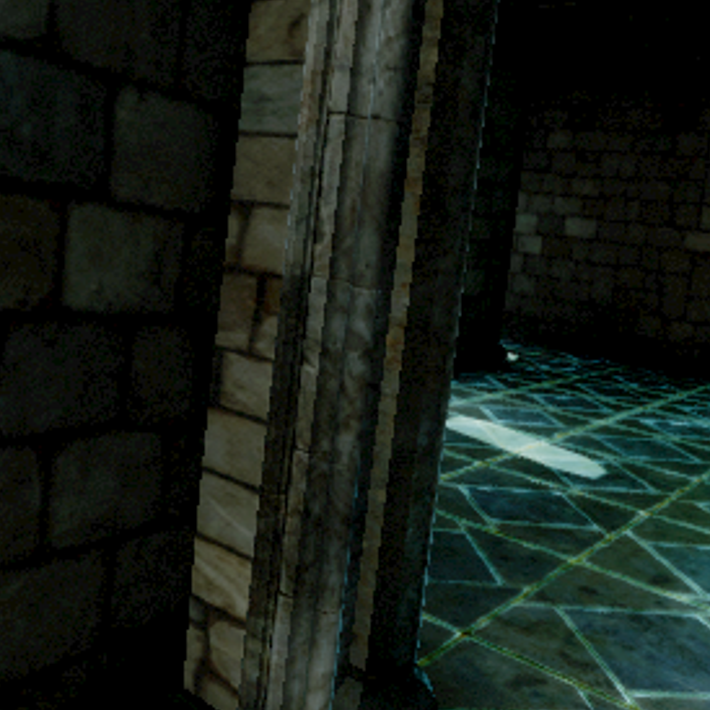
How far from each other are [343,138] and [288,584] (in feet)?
4.64

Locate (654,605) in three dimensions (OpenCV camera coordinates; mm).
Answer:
(1490, 1226, 4314)

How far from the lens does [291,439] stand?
104 inches

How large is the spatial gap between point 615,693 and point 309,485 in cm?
169

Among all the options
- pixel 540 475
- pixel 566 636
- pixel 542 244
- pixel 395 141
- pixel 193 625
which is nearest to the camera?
pixel 395 141

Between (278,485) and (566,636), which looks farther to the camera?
(566,636)

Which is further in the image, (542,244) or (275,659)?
(542,244)

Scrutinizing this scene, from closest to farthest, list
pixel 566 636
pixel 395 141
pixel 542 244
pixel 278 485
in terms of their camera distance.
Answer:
1. pixel 395 141
2. pixel 278 485
3. pixel 566 636
4. pixel 542 244

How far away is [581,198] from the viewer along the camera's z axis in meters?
13.6

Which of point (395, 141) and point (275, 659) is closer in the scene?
point (395, 141)

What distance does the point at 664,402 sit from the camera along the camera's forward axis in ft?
32.6

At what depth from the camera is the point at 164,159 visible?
2.54 metres

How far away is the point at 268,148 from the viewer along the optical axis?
2.69 m

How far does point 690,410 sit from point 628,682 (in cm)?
673

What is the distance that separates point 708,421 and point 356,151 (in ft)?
25.6

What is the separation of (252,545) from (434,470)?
68 cm

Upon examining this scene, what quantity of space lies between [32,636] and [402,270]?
5.15 feet

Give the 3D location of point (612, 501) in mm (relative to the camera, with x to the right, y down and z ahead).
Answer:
(1782, 986, 5924)

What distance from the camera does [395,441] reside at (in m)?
2.67

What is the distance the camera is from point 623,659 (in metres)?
3.72

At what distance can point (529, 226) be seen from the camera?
1411cm

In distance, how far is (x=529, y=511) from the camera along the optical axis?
5.49 m

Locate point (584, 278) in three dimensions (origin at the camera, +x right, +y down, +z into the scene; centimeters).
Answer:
(373, -131, 1362)
